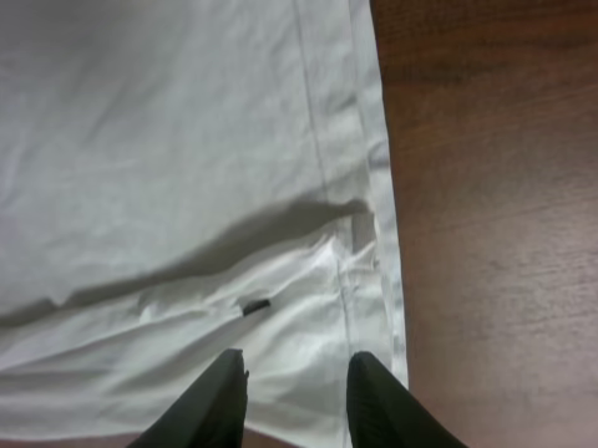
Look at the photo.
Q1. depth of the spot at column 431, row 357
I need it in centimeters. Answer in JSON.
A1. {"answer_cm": 24.8}

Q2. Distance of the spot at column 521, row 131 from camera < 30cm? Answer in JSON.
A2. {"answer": true}

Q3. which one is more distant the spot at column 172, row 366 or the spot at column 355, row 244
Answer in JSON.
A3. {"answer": "spot at column 172, row 366"}

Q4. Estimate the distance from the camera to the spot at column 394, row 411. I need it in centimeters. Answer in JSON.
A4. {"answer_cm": 6.4}

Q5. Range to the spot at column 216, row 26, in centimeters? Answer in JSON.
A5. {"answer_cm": 19.7}

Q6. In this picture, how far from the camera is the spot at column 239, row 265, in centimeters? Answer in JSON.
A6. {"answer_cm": 24.0}

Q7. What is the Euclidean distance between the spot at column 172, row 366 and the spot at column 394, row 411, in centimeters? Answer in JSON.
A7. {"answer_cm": 23.8}

